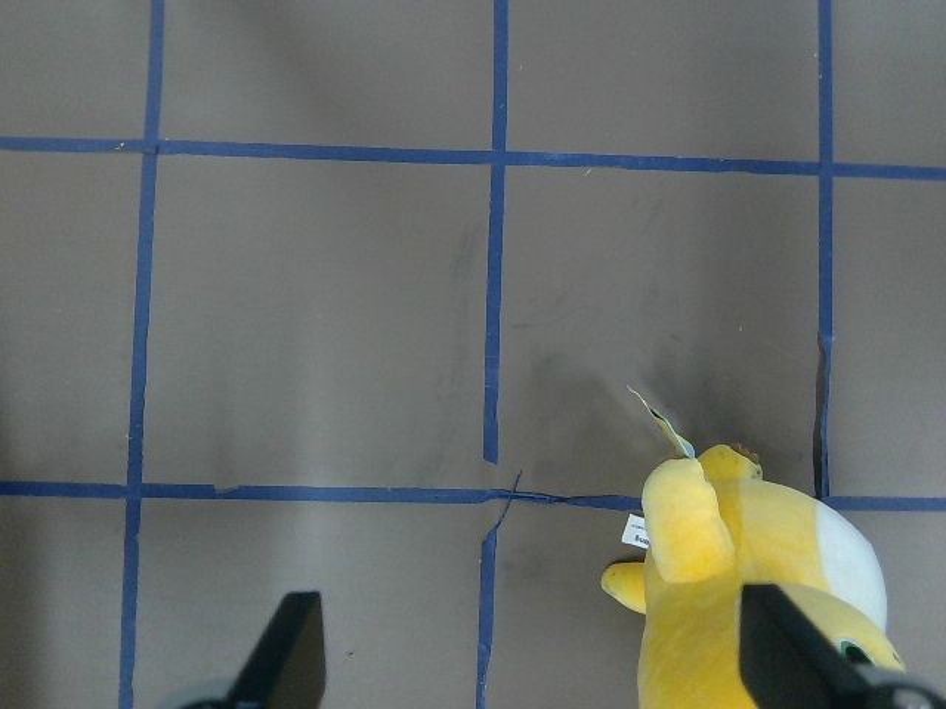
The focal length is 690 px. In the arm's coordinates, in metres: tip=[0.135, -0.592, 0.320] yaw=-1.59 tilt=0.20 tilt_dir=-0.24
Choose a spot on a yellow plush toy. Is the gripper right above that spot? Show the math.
Yellow plush toy: at (727, 531)
Where the gripper would land: (478, 482)
Offset right in the picture: about 0.126 m
Offset up in the picture: about -0.018 m
Picture right, in the arm's axes = (cos(yaw), sin(yaw)) = (cos(-1.59), sin(-1.59)) = (-0.019, -1.000)
Picture up, in the arm's axes = (-sin(yaw), cos(yaw)) = (1.000, -0.019)
Move = offset right * picture right + offset up * picture up = 0.126 * (-0.019, -1.000) + (-0.018) * (1.000, -0.019) = (-0.020, -0.126) m
Goal = tip + move = (0.135, -0.592) + (-0.020, -0.126) = (0.115, -0.718) m
Length of the move = sqrt((-0.020)^2 + (-0.126)^2) = 0.128 m
Lined up (within 0.02 m)? 0.128 >= 0.02, so no
